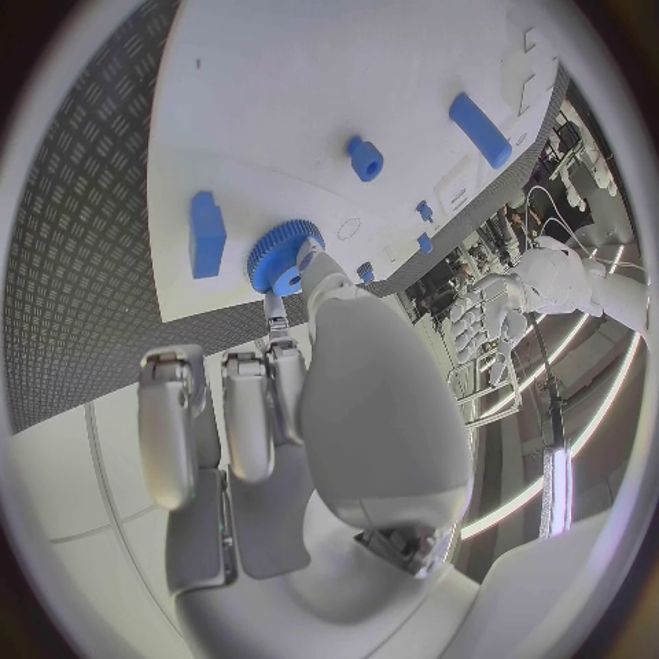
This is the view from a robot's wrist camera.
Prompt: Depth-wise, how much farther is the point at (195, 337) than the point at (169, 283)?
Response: Roughly 0.079m

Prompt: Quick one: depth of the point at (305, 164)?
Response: Roughly 0.081m

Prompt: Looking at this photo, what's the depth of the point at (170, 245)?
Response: Roughly 0.074m

